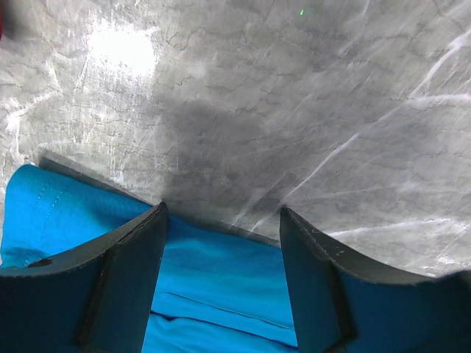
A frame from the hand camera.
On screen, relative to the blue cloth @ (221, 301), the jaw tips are higher.
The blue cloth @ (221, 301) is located 3 inches from the end effector's fingertips.
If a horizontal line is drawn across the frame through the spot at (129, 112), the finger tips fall below it.
